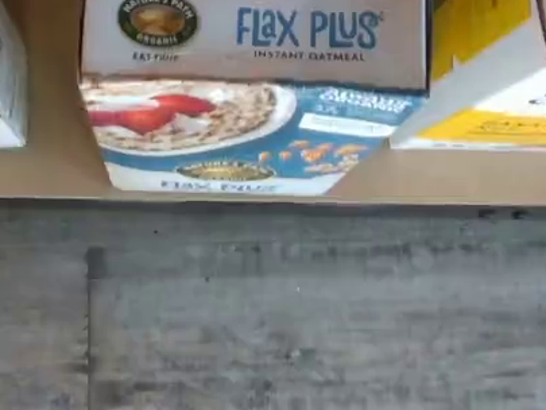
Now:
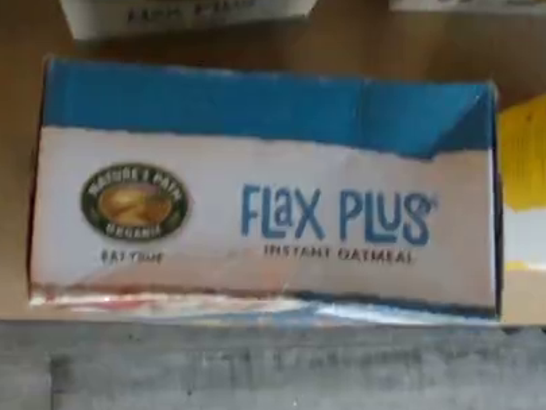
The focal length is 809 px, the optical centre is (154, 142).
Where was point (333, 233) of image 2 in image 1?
[306, 42]
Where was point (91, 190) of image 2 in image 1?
[125, 9]
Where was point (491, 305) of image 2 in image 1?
[422, 86]
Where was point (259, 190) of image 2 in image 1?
[250, 12]
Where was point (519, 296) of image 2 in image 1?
[489, 179]
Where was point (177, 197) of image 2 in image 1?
[189, 16]
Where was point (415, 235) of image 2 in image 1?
[367, 41]
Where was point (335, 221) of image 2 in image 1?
[307, 33]
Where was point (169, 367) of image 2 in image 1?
[189, 258]
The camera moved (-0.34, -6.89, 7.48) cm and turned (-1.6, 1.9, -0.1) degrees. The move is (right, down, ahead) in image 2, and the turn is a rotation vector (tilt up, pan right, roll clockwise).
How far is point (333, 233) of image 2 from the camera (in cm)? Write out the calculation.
Match in image 1: (306, 42)
Lens distortion: small
Corrected for the turn = (306, 42) rotated by (1.6, -1.9, 0.1) degrees = (279, 20)
Disparity in y = 20 - 233 = -213 px
Pixels from centre = 20 - 142 = -122 px
Depth = (focal length × move down - pixels from centre × move ahead) / disparity = (809 × (-6.89) - (-122) × 7.48) / (-213) = (-5574.01 - (-912.56)) / (-213) = -4661.45 / (-213) = 21.9 cm
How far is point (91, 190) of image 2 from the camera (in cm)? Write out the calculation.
Match in image 1: (125, 9)
Lens distortion: small
Corrected for the turn = (125, 9) rotated by (1.6, -1.9, 0.1) degrees = (98, -15)
Disparity in y = -15 - 190 = -205 px
Pixels from centre = -15 - 142 = -157 px
Depth = (focal length × move down - pixels from centre × move ahead) / disparity = (809 × (-6.89) - (-157) × 7.48) / (-205) = (-5574.01 - (-1174.36)) / (-205) = -4399.65 / (-205) = 21.5 cm
